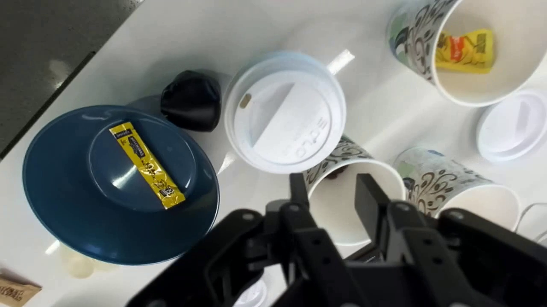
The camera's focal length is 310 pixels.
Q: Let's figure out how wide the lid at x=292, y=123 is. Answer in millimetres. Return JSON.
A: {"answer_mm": 85}
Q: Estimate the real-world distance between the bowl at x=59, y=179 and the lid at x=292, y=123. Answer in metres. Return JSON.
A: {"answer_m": 0.246}
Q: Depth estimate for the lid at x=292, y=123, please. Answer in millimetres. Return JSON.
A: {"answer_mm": 217}
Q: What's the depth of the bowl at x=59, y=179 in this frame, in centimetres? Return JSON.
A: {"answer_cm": 30.8}
